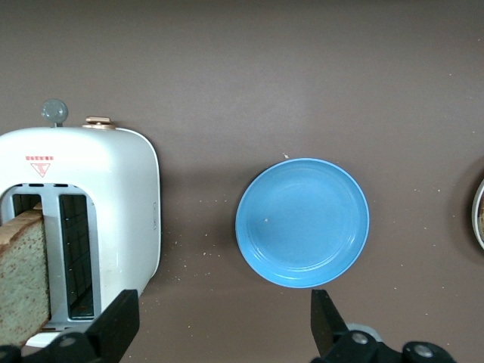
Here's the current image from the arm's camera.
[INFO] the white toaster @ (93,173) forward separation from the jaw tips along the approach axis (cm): 10.8
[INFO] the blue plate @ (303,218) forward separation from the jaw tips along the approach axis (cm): 28.4
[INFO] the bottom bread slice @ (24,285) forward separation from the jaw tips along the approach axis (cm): 8.7
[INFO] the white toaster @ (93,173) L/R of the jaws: left
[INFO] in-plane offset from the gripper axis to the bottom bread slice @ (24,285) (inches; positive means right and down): -7.2, +1.3
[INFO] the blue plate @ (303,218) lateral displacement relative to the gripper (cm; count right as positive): +10.0
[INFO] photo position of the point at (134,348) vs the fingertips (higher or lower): lower
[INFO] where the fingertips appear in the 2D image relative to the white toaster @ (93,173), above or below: below
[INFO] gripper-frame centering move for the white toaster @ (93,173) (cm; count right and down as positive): -12.9, -6.3
